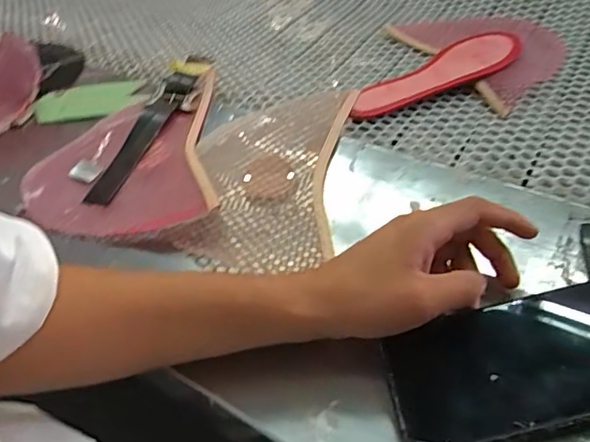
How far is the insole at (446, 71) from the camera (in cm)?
59.2
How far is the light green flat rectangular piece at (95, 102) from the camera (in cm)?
61.3
